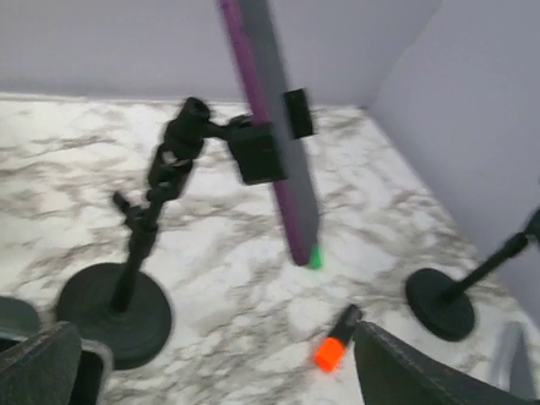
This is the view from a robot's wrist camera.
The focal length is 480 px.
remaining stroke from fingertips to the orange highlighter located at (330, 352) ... 0.186 m
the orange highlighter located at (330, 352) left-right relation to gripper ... right
